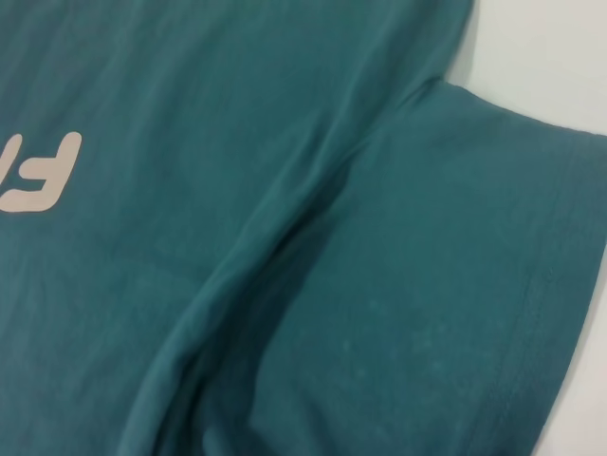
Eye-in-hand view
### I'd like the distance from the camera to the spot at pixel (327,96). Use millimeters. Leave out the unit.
261

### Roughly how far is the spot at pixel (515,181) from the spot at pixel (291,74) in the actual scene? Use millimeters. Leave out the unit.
115

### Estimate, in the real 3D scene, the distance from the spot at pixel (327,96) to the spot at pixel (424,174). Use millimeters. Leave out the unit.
61

